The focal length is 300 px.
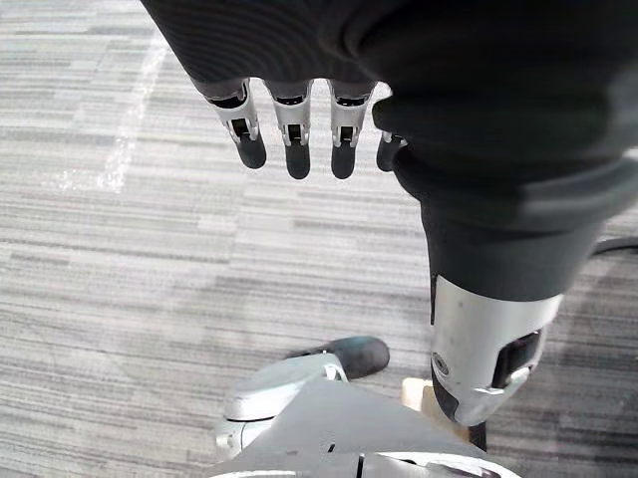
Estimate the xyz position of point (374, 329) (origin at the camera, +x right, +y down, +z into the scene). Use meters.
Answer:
(0.084, 0.146, 0.546)

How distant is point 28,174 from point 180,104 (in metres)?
0.406

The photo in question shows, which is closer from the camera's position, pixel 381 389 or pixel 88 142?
pixel 381 389

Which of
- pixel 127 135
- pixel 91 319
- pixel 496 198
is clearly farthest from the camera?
pixel 127 135

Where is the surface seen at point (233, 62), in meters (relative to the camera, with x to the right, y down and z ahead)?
(-0.027, -0.053, 0.085)

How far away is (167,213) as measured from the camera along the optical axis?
666 mm

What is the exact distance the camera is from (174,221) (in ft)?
2.157

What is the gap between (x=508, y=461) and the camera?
465mm

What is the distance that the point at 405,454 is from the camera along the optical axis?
0.436ft

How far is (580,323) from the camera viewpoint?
0.531 m

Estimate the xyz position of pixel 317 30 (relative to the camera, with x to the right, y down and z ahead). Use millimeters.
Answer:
(-2, -49, 67)

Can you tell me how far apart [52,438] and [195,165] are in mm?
586

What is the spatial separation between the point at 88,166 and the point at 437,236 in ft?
2.966

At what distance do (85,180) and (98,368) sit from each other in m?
0.437

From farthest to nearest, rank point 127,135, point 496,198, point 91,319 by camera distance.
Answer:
1. point 127,135
2. point 91,319
3. point 496,198

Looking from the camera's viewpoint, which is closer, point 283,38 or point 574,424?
point 283,38

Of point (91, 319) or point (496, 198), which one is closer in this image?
point (496, 198)

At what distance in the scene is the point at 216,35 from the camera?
7.6cm

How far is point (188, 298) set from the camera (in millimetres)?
597

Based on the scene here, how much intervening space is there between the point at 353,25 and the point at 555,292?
0.258 ft

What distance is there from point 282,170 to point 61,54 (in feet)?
2.592

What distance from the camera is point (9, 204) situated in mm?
705

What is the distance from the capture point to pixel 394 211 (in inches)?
24.60
